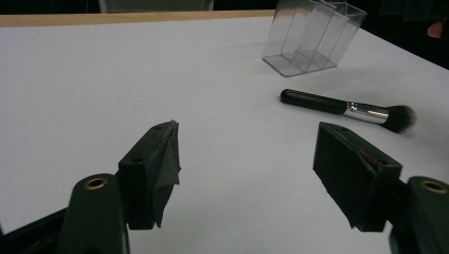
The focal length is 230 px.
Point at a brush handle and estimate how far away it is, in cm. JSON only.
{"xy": [333, 106], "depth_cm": 27.5}
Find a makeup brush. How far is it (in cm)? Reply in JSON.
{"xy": [395, 118], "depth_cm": 26.9}
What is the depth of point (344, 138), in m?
0.082
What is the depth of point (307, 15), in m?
0.272
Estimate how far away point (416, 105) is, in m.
0.339
